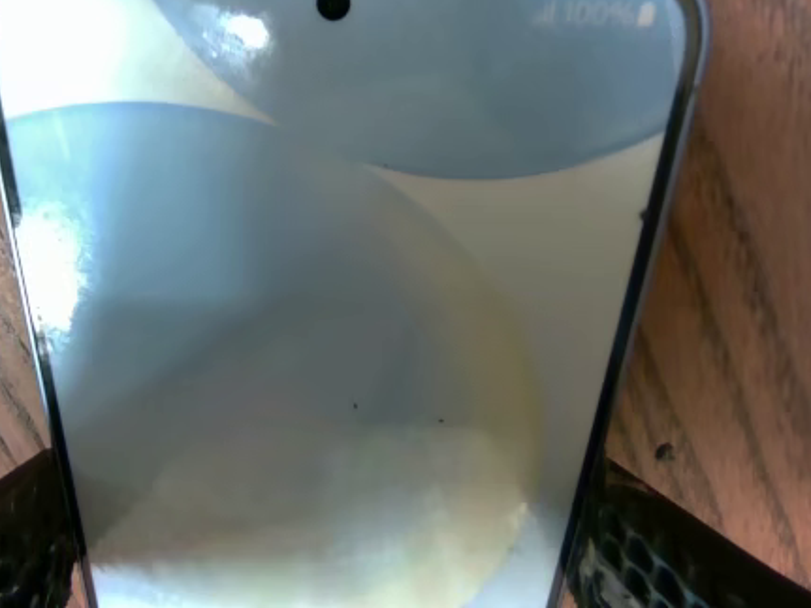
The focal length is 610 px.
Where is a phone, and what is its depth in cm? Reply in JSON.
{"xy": [335, 138], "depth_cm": 6.6}
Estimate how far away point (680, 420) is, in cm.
9.3
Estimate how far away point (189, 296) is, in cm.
7.4
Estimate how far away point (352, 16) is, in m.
0.06
